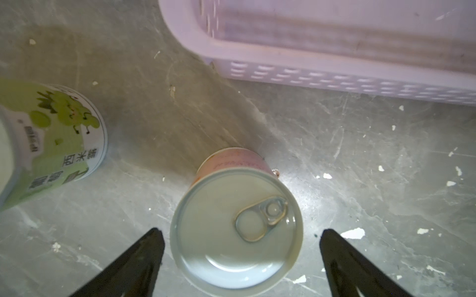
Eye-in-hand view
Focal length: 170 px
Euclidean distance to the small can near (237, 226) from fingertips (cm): 0.6
